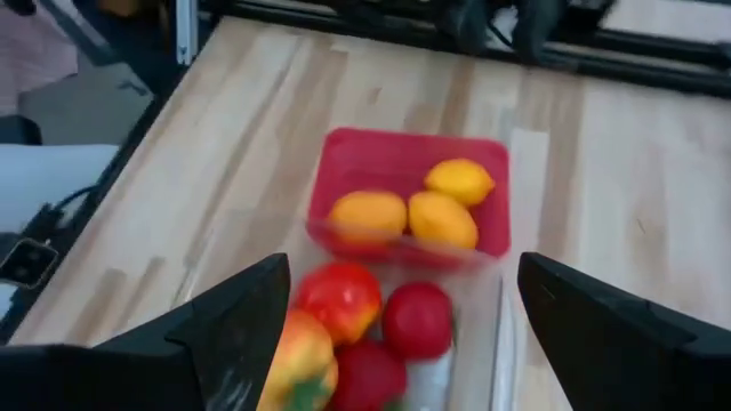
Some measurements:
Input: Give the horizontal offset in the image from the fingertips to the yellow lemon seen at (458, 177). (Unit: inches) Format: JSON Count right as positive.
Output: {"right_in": 3.1}
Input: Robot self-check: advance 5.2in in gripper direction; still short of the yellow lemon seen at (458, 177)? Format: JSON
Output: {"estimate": true}
